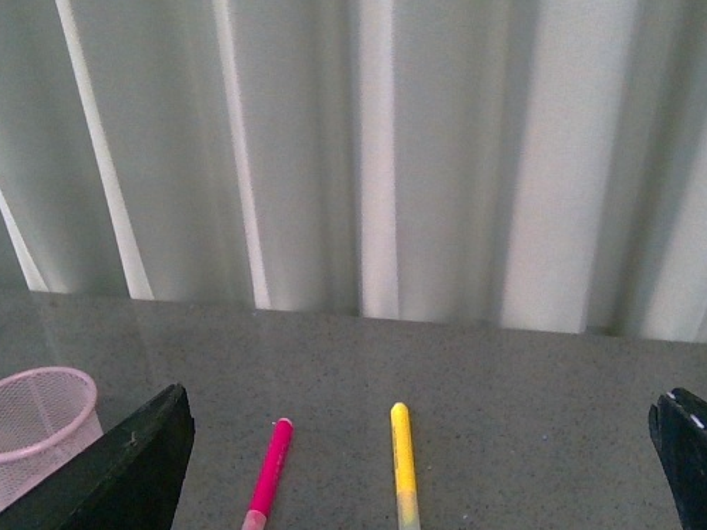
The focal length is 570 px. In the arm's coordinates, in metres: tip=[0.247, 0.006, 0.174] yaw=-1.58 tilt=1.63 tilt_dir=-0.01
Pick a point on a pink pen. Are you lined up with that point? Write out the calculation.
Pink pen: pixel (255, 522)
Spot straight below the gripper: below the image
Error right in the image ~ -0.098 m
Error up in the image ~ 0.204 m
Image right, in the arm's axes = (cos(yaw), sin(yaw)) = (cos(-1.58), sin(-1.58)) = (-0.009, -1.000)
Image up, in the arm's axes = (-sin(yaw), cos(yaw)) = (1.000, -0.009)
Move = error right * image right + error up * image up = -0.098 * (-0.009, -1.000) + 0.204 * (1.000, -0.009) = (0.205, 0.096) m
Goal = tip + move = (0.247, 0.006) + (0.205, 0.096) = (0.452, 0.102) m
Distance to move = sqrt(0.205**2 + 0.096**2) = 0.226 m
Lined up (within 0.02 m)? 0.226 >= 0.02, so no
